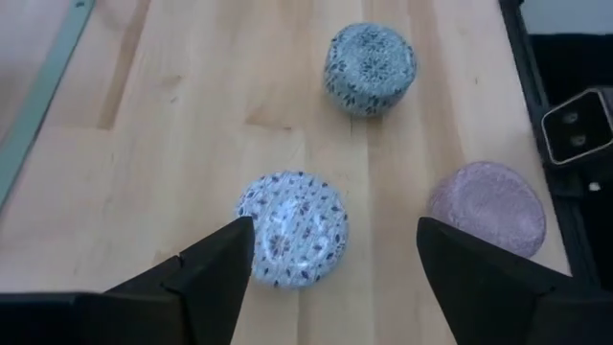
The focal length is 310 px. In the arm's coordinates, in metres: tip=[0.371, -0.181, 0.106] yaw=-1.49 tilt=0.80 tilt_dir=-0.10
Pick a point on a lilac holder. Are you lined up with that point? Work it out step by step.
Lilac holder: pixel (293, 228)
Going straight down, the gripper lands at: (310, 256)
Gap right in the picture ≈ -0.009 m
Gap up in the picture ≈ 0.014 m
Picture right, in the arm's axes = (cos(yaw), sin(yaw)) = (cos(-1.49), sin(-1.49)) = (0.081, -0.997)
Picture up, in the arm's axes = (-sin(yaw), cos(yaw)) = (0.997, 0.081)
Move = gap right × picture right + gap up × picture up = -0.009 × (0.081, -0.997) + 0.014 × (0.997, 0.081) = (0.013, 0.010) m
New position = tip + move = (0.371, -0.181) + (0.013, 0.010) = (0.384, -0.171) m
Distance to move = √(0.013² + 0.010²) = 0.016 m
Lined up (within 0.02 m)? 0.016 < 0.02, so yes
